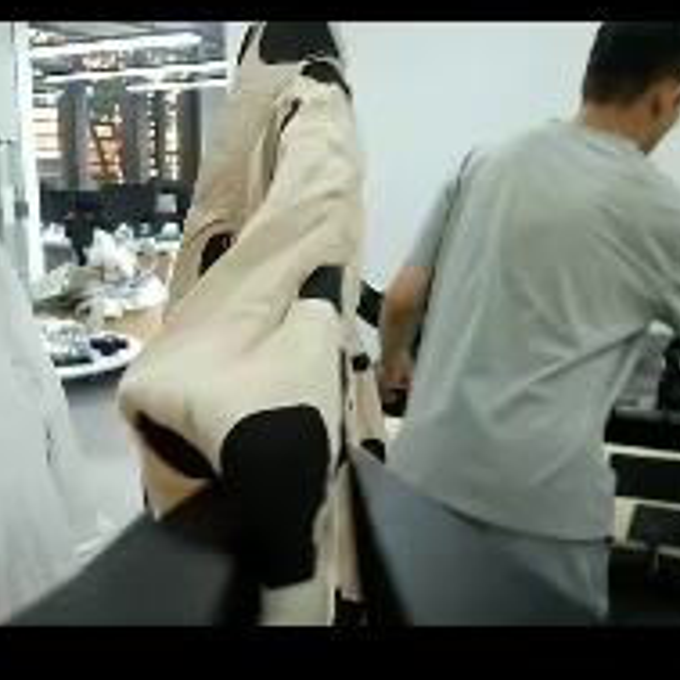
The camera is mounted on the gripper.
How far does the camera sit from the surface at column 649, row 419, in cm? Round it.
149 cm, roughly.

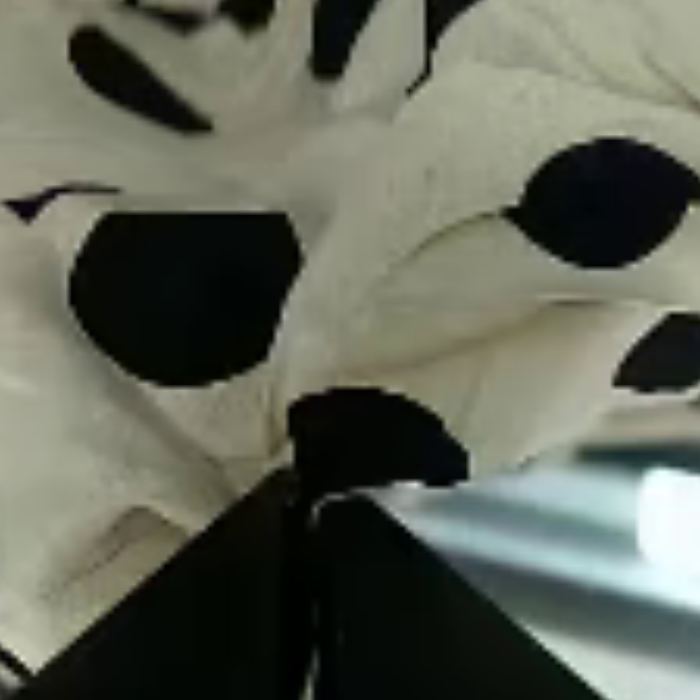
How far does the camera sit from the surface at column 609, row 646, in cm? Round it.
37 cm, roughly.

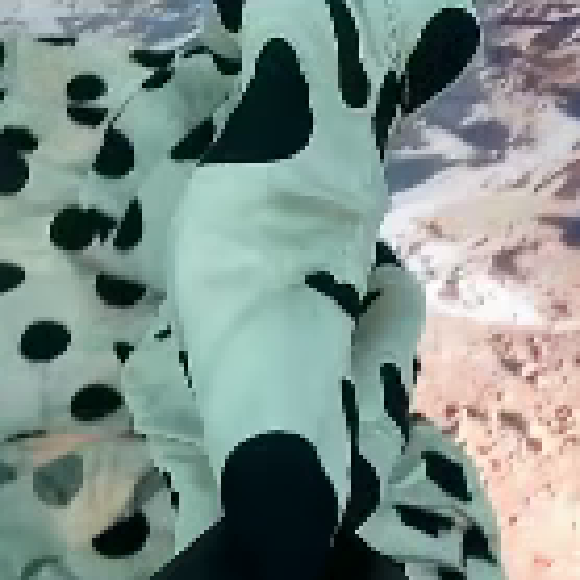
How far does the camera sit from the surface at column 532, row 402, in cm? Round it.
48 cm, roughly.

